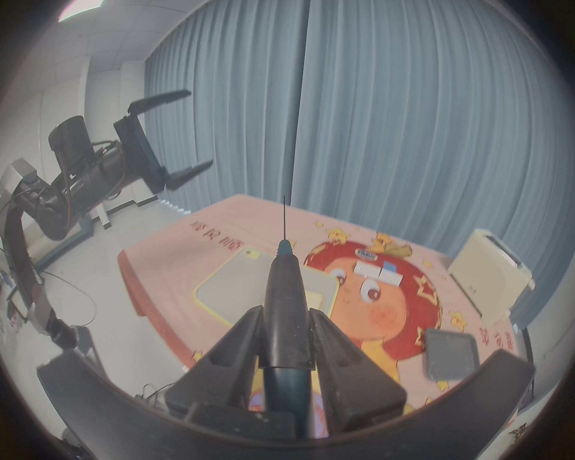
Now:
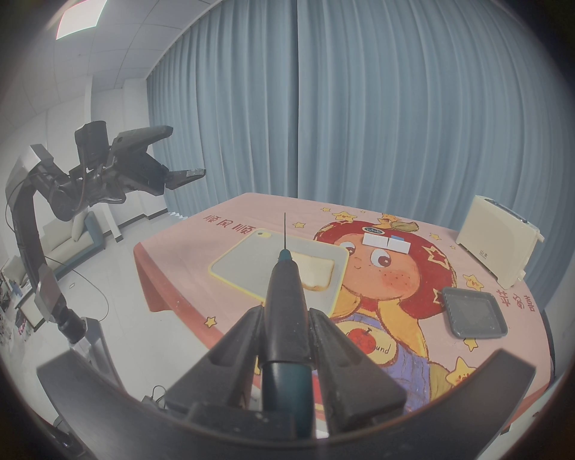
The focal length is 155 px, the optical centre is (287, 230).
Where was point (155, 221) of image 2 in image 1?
[144, 208]
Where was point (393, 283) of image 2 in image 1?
[379, 321]
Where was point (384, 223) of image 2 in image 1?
[378, 246]
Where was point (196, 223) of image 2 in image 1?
[182, 231]
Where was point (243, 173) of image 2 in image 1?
[237, 169]
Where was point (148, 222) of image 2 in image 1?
[137, 209]
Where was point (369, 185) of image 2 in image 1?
[365, 194]
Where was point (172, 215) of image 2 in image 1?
[162, 203]
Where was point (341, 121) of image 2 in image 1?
[343, 125]
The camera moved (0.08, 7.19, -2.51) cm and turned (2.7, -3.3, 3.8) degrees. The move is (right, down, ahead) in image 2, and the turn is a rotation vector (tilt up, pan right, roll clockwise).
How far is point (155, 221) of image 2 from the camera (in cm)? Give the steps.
Same point in image 1: (144, 208)
Lens distortion: too large to triangulate
Depth by eye ≈ 250.2 cm
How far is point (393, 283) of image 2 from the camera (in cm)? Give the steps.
Same point in image 1: (379, 321)
Lens distortion: too large to triangulate
Depth by eye ≈ 24.9 cm
